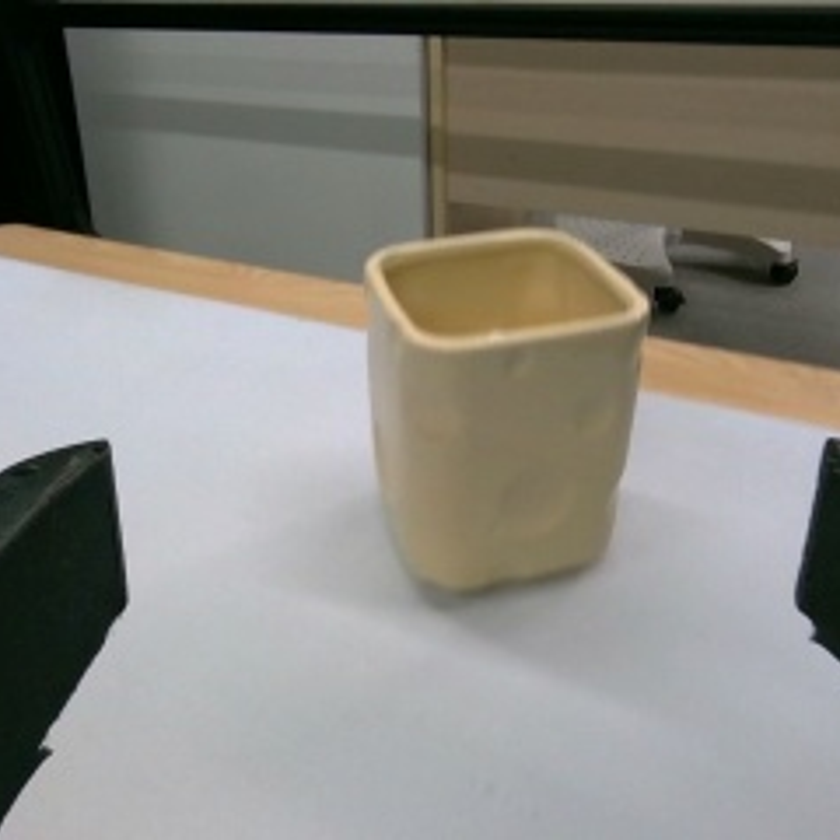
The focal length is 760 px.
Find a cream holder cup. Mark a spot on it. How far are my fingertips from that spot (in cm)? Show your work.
Where the fingertips would meet: pixel (454, 463), depth ≈ 11.2 cm
Cream holder cup: pixel (505, 313), depth ≈ 30.1 cm
Forward = object depth − fingertip depth = 30.1 − 11.2 = 18.9 cm
Right of the fingertips ≈ 3.5 cm
Down from the fingertips ≈ -4.8 cm
Distance = √(forward² + right² + down²) = √(18.9² + 3.5² + (-4.8)²) = 19.8 cm
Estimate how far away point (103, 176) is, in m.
1.827
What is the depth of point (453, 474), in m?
0.246
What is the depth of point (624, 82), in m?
1.283
